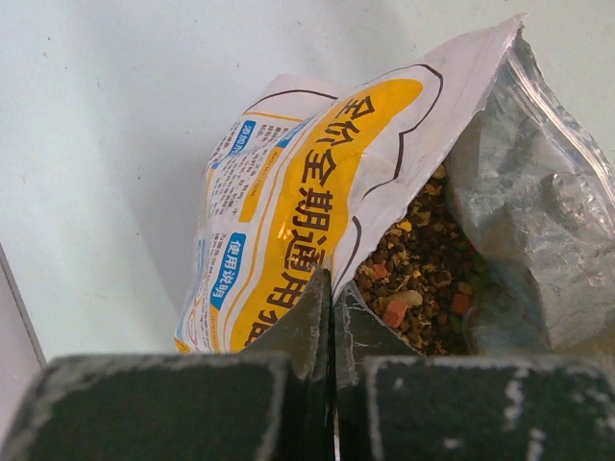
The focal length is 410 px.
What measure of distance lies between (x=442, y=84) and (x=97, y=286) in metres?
0.41

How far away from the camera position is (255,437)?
0.03 metres

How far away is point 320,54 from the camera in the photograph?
42.0 centimetres

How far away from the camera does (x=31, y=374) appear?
1.506 feet

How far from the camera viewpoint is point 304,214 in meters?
0.17

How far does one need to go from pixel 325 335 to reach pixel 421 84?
118mm

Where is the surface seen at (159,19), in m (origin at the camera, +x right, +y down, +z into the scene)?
(-0.155, -0.223, 0.449)

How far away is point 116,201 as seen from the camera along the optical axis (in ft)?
1.46

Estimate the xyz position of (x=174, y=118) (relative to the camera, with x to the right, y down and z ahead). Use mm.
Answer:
(-137, -116, 440)

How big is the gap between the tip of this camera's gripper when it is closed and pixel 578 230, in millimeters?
126

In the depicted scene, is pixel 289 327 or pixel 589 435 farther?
pixel 289 327

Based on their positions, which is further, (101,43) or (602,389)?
(101,43)

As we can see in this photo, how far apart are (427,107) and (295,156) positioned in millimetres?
62

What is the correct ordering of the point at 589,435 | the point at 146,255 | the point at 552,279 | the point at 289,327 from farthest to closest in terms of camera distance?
the point at 146,255
the point at 552,279
the point at 289,327
the point at 589,435

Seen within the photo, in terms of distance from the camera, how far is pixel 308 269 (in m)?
0.16

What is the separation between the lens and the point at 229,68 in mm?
434

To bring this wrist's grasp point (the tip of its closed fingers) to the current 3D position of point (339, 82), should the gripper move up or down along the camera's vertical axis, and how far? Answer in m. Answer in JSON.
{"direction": "up", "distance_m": 0.168}

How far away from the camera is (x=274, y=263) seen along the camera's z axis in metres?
0.17

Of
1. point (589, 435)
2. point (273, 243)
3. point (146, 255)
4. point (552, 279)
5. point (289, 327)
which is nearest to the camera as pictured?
point (589, 435)

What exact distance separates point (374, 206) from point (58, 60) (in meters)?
0.47

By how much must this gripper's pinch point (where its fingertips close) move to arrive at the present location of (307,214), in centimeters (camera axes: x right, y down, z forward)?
(-0.9, -2.4, 1.7)

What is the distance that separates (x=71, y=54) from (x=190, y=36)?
0.436ft

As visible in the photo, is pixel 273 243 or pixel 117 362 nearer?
pixel 117 362

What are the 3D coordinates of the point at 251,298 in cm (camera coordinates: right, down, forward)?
(-2.4, 2.9, 18.1)

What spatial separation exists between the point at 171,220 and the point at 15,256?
176mm

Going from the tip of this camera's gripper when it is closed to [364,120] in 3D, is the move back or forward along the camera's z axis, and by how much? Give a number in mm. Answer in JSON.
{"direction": "forward", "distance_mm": 20}

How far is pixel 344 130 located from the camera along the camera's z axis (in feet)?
0.56
